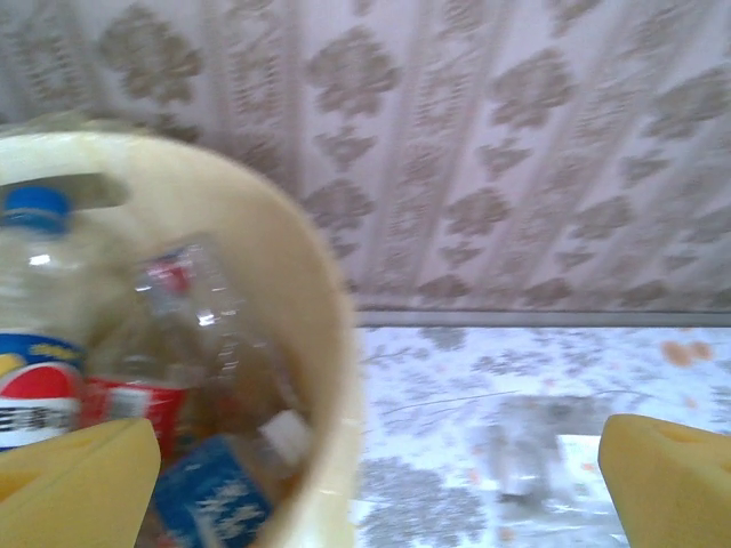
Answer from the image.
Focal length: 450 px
Seen from the camera, the blue cap at (37, 210) lies at a depth of 0.25 m.
The bin at (314, 297) has a depth from the camera of 0.23 m.
In this photo, of the point at (198, 73) and the point at (378, 273), the more distant one is the point at (378, 273).
As the crow flies, the blue cap at (37, 210) to the bin at (314, 297) is 0.17 m.
As the crow flies, the point at (626, 371) to the point at (198, 73) is 0.57 m.
